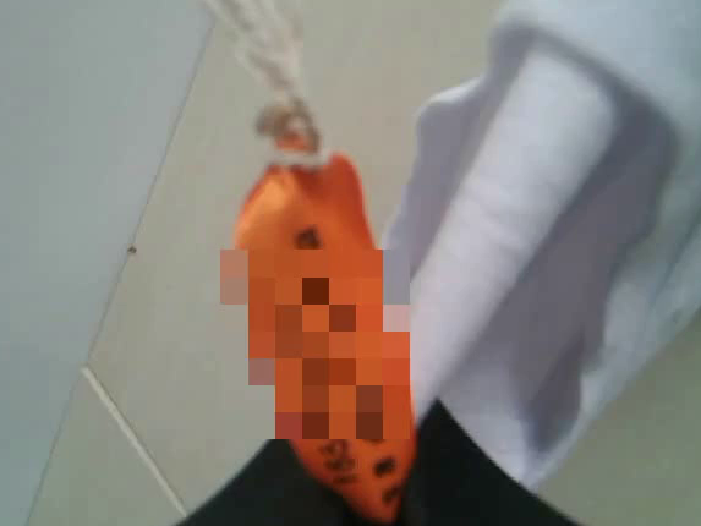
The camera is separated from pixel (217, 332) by forty-one centimetres.
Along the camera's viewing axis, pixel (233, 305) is thirty-nine centimetres out.
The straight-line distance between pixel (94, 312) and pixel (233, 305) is sixteen centimetres.
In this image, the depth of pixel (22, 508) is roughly fifty-nine centimetres.
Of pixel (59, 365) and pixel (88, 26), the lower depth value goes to pixel (88, 26).
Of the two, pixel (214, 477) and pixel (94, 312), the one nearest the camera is pixel (214, 477).
